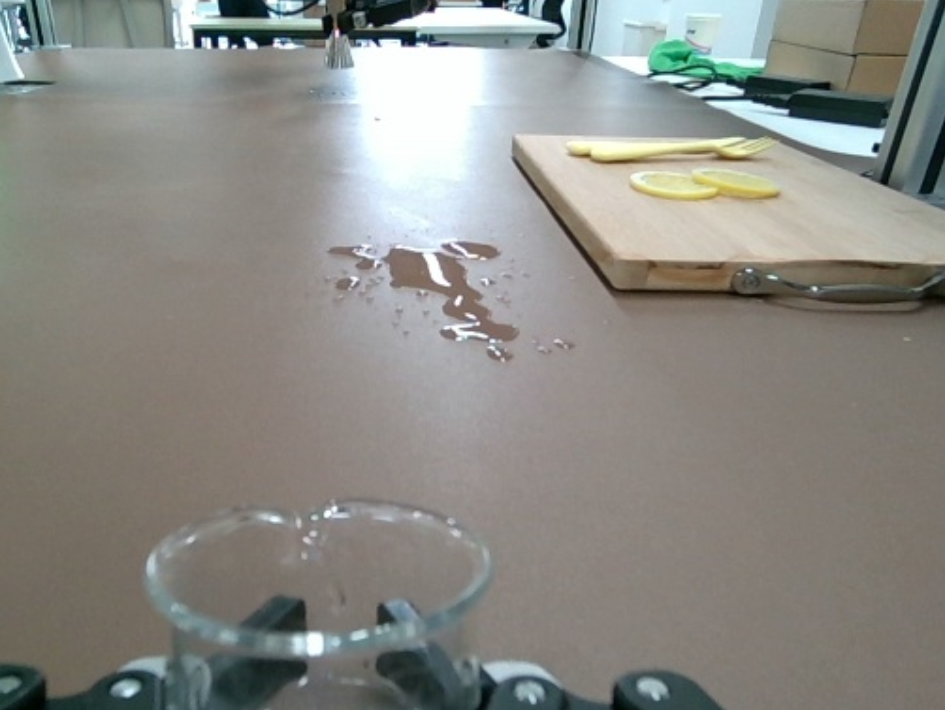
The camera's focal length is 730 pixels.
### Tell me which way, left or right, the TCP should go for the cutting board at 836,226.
For the cutting board at 836,226, it's right.

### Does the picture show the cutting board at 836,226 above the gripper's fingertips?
Yes.

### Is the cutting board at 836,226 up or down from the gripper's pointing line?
It's up.

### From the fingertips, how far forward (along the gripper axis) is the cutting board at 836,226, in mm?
268 millimetres.

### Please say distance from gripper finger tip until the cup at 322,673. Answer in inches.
approx 0.6 inches

